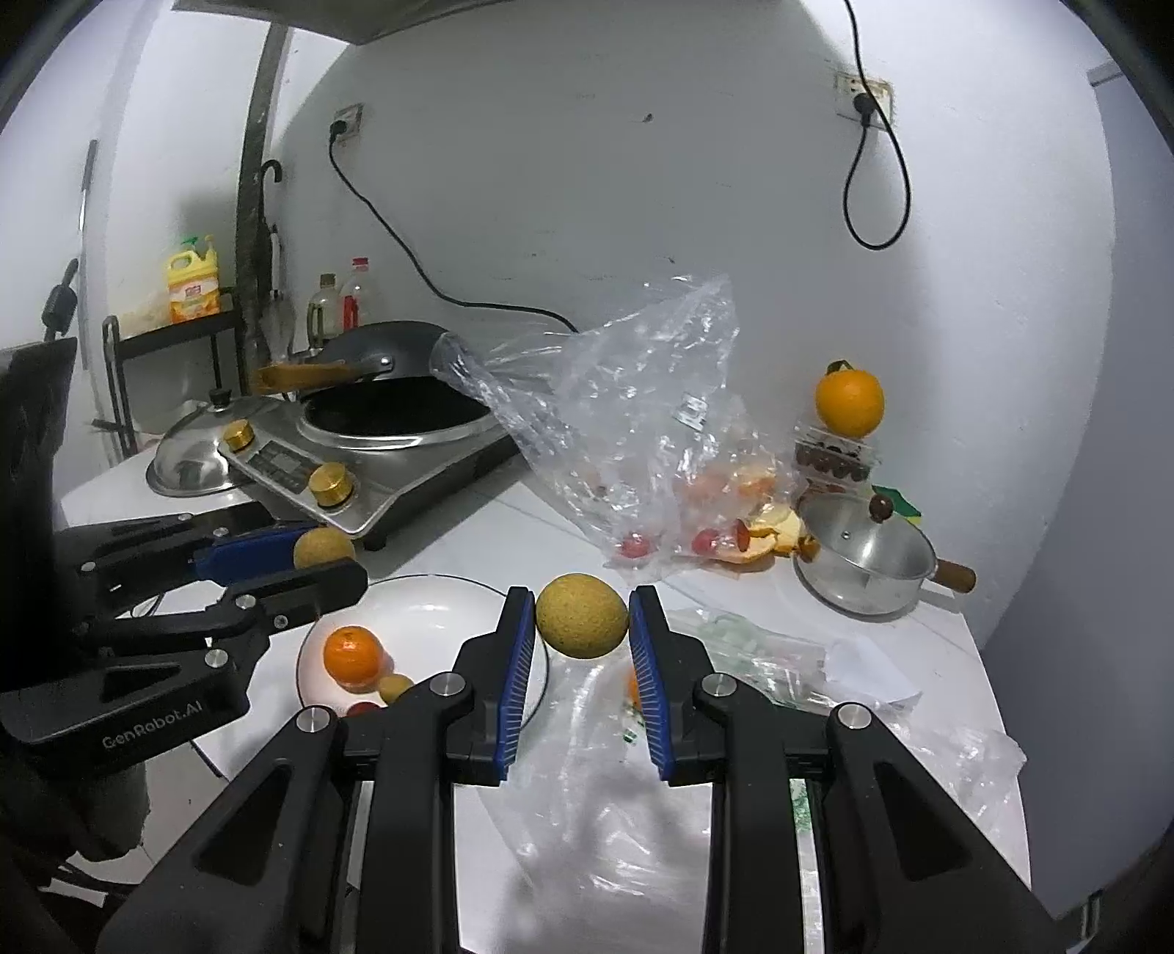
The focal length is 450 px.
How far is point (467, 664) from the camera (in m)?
0.086
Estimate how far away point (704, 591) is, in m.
0.412
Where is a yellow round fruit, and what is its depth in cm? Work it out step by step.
Location: (582, 615)
Opposite edges: (582, 573), (582, 659)
Size in the image = 659 − 573 = 86 px
Real size ≈ 2.3 cm
Distance from the camera = focal length × real size / size in the image = 450 × 2.3 / 86 = 12.0 cm
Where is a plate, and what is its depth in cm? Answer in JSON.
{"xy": [439, 609], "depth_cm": 33.9}
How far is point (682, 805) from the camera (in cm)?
21.8
